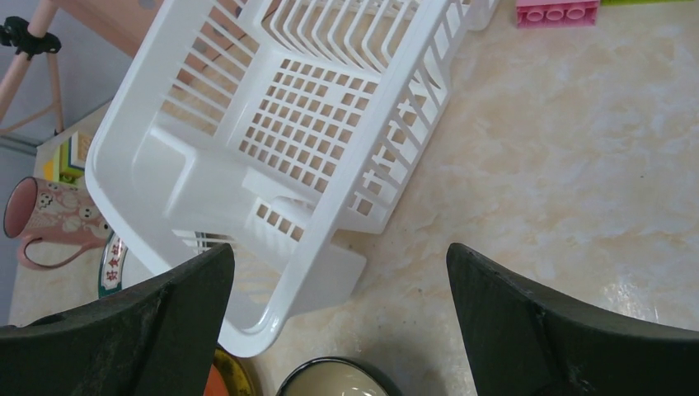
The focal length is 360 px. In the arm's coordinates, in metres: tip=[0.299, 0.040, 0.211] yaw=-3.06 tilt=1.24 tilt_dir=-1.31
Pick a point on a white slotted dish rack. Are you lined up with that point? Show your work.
White slotted dish rack: pixel (260, 154)
Going straight down, the gripper lands at: (448, 288)
Gap right in the picture ≈ -0.216 m
Gap up in the picture ≈ 0.171 m
Picture right, in the arm's axes = (cos(yaw), sin(yaw)) = (cos(-3.06), sin(-3.06)) = (-0.997, -0.082)
Picture up, in the arm's axes = (-sin(yaw), cos(yaw)) = (0.082, -0.997)
Move = gap right × picture right + gap up × picture up = -0.216 × (-0.997, -0.082) + 0.171 × (0.082, -0.997) = (0.229, -0.153) m
Goal = tip + move = (0.299, 0.040) + (0.229, -0.153) = (0.528, -0.113) m
Length of the move = √(0.229² + (-0.153)²) = 0.275 m
Lined up (within 0.02 m)? 0.275 ≥ 0.02, so no
